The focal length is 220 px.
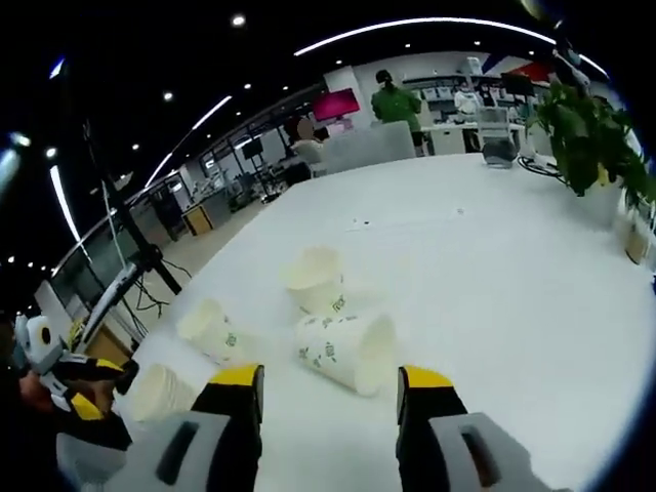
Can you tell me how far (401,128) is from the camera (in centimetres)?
78.5

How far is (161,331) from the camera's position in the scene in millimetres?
388

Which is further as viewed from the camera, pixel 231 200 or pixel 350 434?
pixel 231 200

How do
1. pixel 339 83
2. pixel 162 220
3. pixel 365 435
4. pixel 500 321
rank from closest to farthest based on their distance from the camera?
1. pixel 365 435
2. pixel 500 321
3. pixel 339 83
4. pixel 162 220

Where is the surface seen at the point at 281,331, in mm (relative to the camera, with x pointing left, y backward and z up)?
(66, -281, -97)

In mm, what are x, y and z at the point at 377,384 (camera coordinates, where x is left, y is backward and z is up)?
(-46, -177, -118)

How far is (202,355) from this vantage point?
0.937 feet

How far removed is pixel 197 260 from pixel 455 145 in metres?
3.888

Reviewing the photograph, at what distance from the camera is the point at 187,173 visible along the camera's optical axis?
4.680 metres

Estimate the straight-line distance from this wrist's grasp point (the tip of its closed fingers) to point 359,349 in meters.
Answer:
0.032

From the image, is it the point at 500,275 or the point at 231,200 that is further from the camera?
the point at 231,200

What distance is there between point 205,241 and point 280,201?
11.485 ft

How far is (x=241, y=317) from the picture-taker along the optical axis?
33.7 centimetres

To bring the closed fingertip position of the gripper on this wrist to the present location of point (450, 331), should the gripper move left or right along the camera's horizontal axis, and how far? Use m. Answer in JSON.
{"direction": "right", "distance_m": 0.118}

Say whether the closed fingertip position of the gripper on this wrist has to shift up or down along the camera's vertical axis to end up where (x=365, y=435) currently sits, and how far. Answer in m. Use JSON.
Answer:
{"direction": "down", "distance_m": 0.096}

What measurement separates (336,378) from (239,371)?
0.325 ft

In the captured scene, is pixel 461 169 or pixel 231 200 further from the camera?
pixel 231 200

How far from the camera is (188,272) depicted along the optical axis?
2702 mm

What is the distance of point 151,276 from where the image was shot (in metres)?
3.538

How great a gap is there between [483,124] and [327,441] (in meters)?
2.993

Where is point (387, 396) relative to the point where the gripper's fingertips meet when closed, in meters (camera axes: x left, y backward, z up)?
(-0.043, -0.038, -0.070)

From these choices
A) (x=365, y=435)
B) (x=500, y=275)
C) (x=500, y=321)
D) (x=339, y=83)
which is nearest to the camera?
(x=365, y=435)

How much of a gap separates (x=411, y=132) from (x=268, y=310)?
230.2 cm

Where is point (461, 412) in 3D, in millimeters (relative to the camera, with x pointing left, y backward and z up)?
(-50, -54, -57)

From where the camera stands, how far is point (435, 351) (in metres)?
0.185

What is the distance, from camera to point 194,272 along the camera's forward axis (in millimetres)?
2590

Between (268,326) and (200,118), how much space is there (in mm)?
4696
